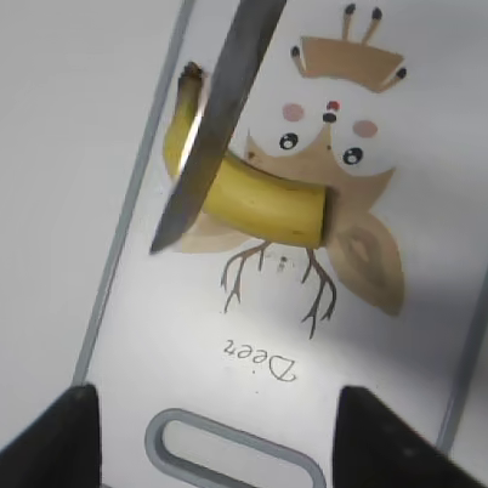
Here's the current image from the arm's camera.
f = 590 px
Give the lateral move that would center the gripper on the banana seen at (270, 208). Give it in inches. It's 1.2 in to the right.
Tell me how much farther the gripper must advance to line up with the banana seen at (270, 208). Give it in inches. Approx. 7.9 in.
